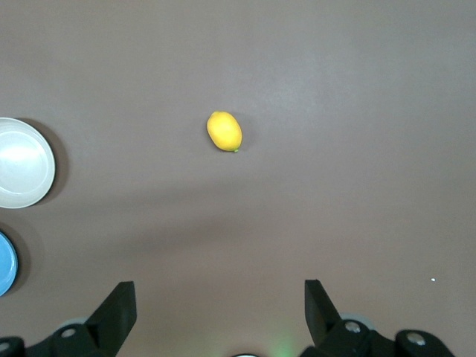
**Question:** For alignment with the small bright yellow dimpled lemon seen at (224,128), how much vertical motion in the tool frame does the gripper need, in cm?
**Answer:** up by 11.4cm

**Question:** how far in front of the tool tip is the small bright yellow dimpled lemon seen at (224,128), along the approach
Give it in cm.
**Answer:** 42.5cm

